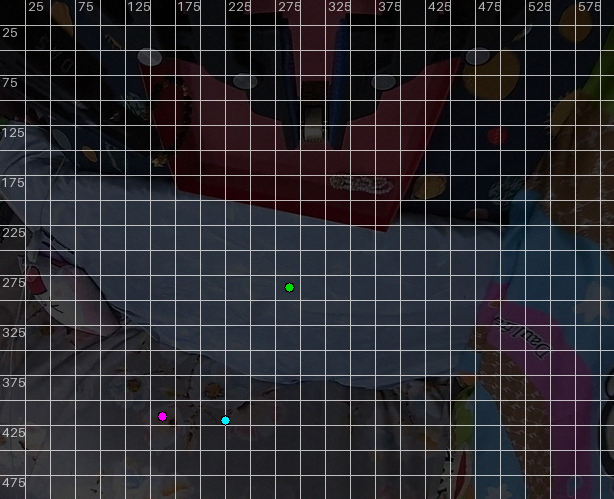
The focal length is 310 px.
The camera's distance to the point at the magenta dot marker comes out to 34.4 inches.
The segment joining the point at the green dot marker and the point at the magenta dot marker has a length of 31.2 inches.
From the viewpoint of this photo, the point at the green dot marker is 19.8 inches away.
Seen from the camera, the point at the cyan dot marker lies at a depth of 35.5 inches.
